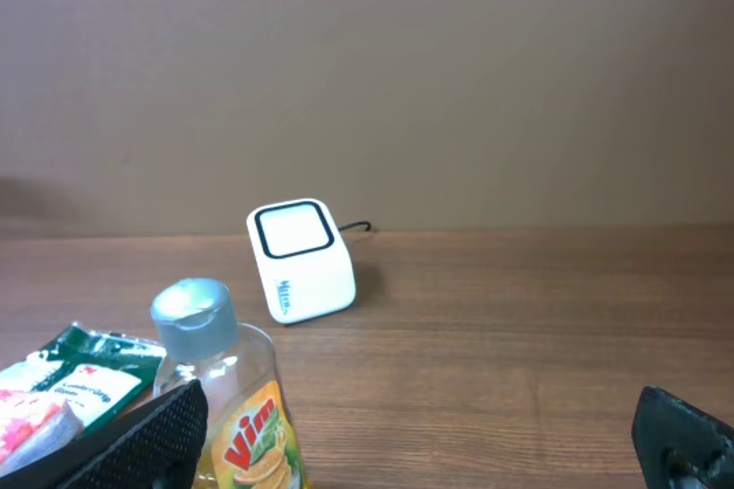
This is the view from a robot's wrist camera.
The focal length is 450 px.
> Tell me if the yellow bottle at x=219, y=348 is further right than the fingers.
no
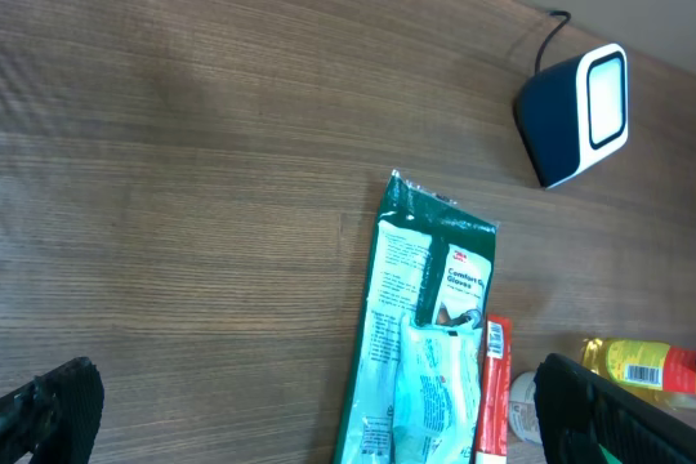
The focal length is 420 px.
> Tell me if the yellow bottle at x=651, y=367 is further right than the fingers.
yes
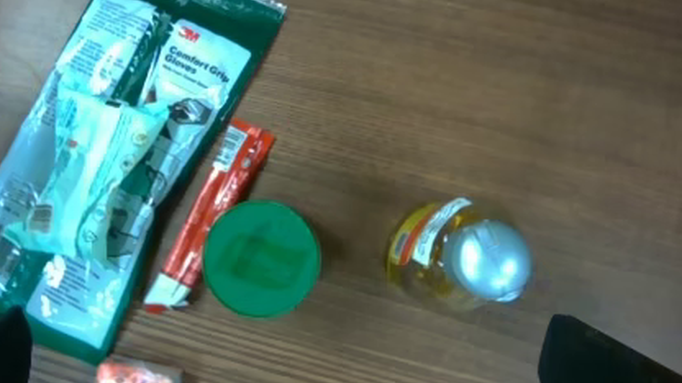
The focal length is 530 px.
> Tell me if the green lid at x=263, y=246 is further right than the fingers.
no
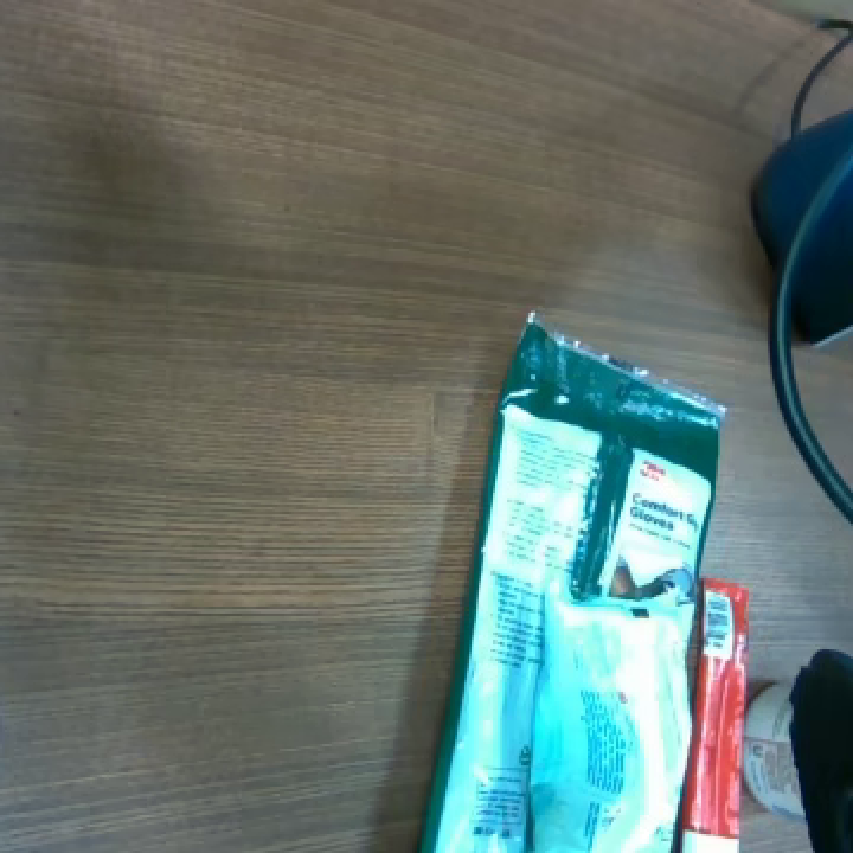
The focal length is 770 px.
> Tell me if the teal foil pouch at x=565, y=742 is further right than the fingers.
yes
